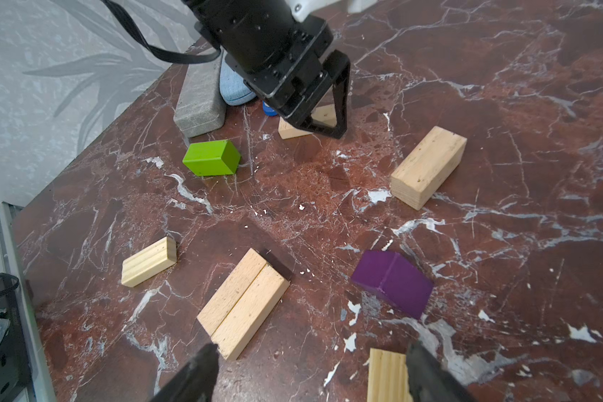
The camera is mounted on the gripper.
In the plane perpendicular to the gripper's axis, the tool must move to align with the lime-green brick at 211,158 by four inches left and one inch up.
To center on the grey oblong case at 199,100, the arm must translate left.
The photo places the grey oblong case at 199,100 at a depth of fourteen inches.
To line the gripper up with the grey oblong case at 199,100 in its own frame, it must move three inches up.
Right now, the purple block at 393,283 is four inches from the gripper tips.
